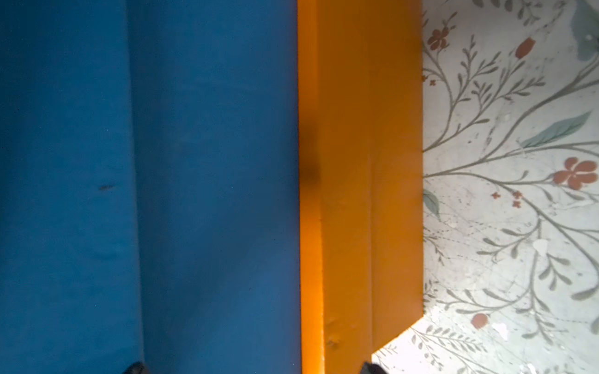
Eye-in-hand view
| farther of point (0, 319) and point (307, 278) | point (307, 278) |
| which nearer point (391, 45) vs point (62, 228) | point (62, 228) |
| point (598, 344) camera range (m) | 0.18 |
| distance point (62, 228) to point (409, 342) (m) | 0.24 |
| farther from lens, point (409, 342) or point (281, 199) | point (409, 342) |
